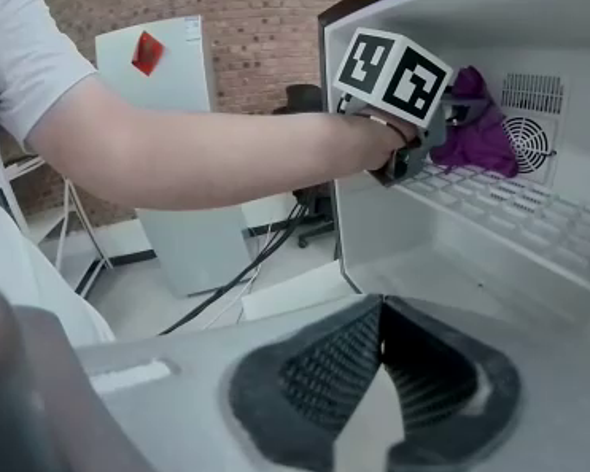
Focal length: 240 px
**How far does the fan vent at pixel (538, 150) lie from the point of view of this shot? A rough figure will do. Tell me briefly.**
Approximately 7in.

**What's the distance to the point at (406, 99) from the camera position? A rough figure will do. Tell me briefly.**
6in, roughly.

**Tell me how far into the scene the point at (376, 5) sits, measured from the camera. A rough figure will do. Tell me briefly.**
5in from the camera.

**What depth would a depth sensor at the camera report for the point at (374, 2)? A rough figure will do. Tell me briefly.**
Looks like 5in.

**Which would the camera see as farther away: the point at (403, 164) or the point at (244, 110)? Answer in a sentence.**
The more distant is the point at (244, 110).

